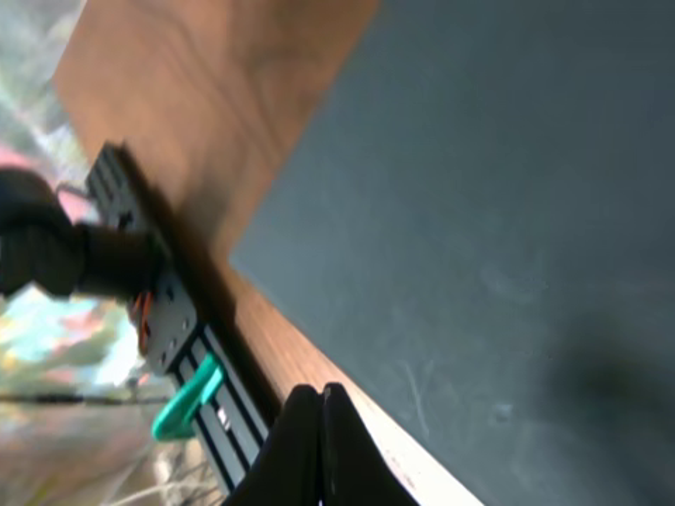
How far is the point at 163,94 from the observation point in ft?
1.603

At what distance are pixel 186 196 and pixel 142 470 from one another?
4.114ft

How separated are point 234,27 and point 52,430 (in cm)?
136.3

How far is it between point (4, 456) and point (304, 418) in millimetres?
1626

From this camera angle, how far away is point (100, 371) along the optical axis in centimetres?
128.0

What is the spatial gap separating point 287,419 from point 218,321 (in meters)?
0.289

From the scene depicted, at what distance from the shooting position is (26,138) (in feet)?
2.675

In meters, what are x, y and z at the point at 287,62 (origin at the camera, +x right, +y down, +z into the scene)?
(-0.041, -0.155, 0.369)

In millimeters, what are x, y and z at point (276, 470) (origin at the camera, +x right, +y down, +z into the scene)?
(-8, 30, 62)

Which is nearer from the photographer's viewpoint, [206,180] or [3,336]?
[206,180]

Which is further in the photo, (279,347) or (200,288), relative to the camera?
(200,288)

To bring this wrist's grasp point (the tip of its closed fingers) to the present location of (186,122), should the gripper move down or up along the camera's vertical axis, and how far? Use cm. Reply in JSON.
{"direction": "up", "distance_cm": 16.5}

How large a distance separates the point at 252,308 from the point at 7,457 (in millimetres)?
1412

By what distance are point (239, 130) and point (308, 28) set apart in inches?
3.93

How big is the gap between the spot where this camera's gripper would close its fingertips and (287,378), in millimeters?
220

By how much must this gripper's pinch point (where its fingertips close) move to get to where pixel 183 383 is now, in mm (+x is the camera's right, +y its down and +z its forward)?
(-113, 66, 251)

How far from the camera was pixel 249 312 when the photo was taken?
342 mm

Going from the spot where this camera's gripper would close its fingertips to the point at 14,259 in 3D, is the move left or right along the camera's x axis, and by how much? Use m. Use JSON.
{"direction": "left", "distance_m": 0.210}

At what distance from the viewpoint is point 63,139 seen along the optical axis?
2.796ft

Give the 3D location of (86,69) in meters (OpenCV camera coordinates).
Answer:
(-0.372, -0.272, 0.651)

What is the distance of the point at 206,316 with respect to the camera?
0.340 metres

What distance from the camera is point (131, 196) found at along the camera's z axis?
0.433 meters

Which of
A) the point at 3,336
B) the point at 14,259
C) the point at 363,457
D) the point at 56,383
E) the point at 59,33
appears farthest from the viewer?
the point at 56,383

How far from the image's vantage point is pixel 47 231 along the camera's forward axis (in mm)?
307

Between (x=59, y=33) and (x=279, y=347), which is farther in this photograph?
(x=59, y=33)

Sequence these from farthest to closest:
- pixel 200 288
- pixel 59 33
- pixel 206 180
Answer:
1. pixel 59 33
2. pixel 206 180
3. pixel 200 288

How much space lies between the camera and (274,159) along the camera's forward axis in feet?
1.170
